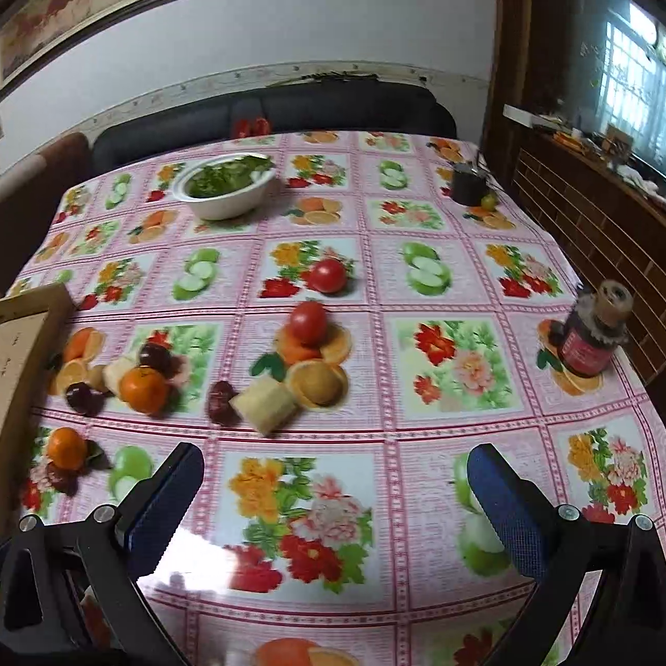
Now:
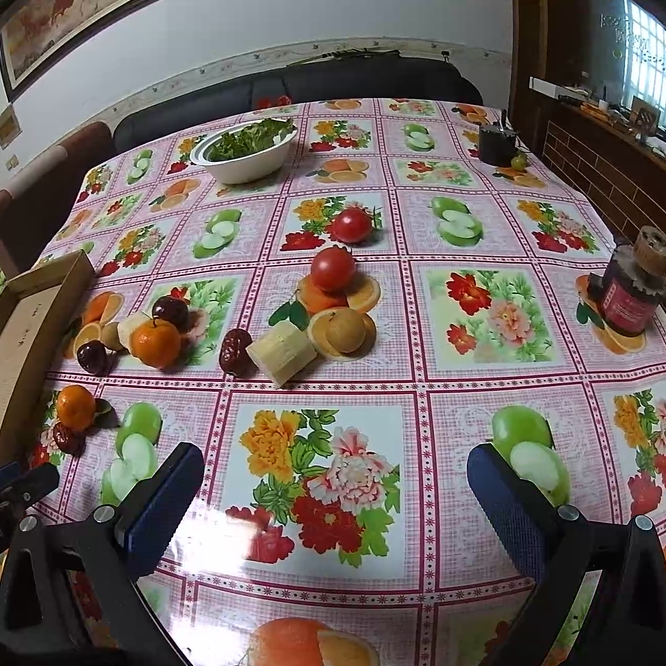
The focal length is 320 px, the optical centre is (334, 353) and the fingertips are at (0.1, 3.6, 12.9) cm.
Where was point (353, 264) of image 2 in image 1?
[327, 316]
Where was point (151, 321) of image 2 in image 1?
[138, 369]
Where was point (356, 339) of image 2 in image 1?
[330, 392]
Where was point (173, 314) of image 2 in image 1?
[158, 362]
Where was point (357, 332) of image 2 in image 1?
[331, 385]
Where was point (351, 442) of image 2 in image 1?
[329, 487]
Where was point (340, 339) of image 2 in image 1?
[316, 392]
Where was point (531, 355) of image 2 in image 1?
[491, 402]
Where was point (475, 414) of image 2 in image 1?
[438, 459]
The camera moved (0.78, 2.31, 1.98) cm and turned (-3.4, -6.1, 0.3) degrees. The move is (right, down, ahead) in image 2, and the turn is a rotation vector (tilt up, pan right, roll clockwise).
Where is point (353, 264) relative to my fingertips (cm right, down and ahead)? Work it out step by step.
Match in image 1: (327, 316)
Lens distortion: too large to triangulate
Estimated depth ≈ 22.8 cm
Right of the camera ≈ 1.4 cm
Down from the camera ≈ -6.5 cm
From the fingertips = (right, down, depth) - fingertips = (1.4, -6.5, 22.8) - (0.1, 3.6, 12.9) = (1.3, -10.1, 9.9) cm
Would closing now pinch that exact spot? no
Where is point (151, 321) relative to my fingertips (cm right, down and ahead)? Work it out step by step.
Match in image 1: (138, 369)
Lens distortion: too large to triangulate
Estimated depth ≈ 20.1 cm
Right of the camera ≈ -13.1 cm
Down from the camera ≈ -2.3 cm
From the fingertips = (right, down, depth) - fingertips = (-13.1, -2.3, 20.1) - (0.1, 3.6, 12.9) = (-13.2, -5.9, 7.2) cm
Would closing now pinch that exact spot? no
